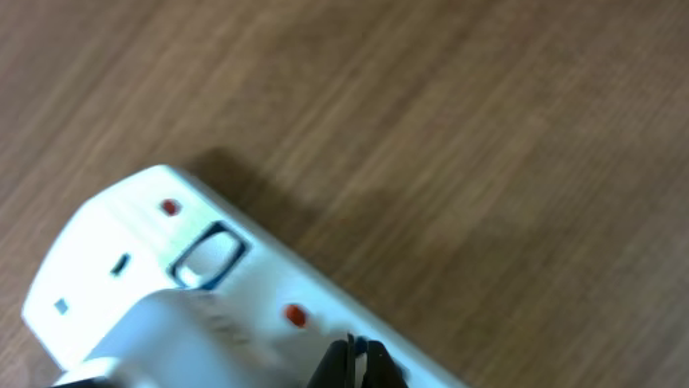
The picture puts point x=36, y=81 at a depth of 0.208 metres.
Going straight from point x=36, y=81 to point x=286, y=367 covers 0.198 metres.
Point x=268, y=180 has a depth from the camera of 0.149 metres.
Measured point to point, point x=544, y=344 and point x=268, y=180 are 0.097 metres apart.
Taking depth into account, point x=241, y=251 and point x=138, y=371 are 0.049 metres apart.
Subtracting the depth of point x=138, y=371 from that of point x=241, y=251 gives 0.045 metres.
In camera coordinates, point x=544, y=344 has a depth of 0.108 metres.
